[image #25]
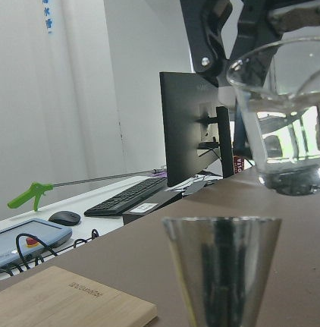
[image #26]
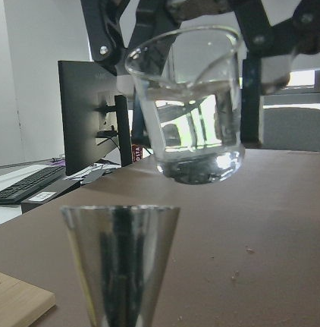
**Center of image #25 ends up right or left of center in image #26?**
Left

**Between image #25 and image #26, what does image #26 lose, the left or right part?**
Left

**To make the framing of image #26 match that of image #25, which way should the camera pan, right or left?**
Left

